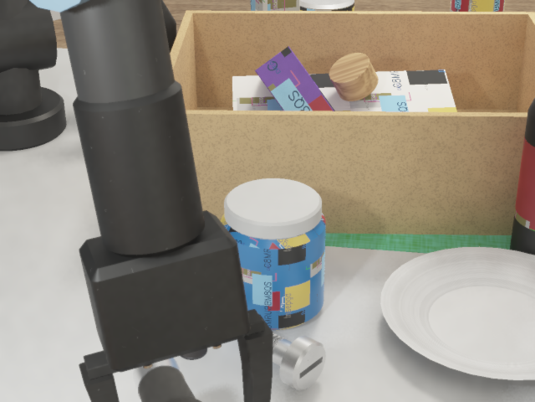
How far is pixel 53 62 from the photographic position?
106.2cm

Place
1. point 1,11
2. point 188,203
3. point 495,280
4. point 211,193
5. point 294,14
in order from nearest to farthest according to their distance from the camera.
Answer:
point 188,203
point 495,280
point 211,193
point 1,11
point 294,14

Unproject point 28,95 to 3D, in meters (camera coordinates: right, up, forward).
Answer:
(-0.266, 0.117, 1.065)

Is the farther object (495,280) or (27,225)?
(27,225)

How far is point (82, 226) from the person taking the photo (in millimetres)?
914

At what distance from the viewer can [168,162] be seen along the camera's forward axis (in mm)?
417

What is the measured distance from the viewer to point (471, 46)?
1.108 meters

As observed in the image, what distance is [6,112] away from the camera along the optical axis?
1061 mm

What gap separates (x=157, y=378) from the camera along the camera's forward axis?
573mm

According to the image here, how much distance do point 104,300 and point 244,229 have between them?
11.98 inches

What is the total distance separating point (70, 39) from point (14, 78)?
0.676 metres

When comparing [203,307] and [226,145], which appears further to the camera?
[226,145]

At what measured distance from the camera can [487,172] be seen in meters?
0.862

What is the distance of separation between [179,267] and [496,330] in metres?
0.397

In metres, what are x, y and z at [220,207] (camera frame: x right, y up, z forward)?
(-0.044, -0.006, 0.889)

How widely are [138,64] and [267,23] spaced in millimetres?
721

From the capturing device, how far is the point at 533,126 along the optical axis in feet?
2.581
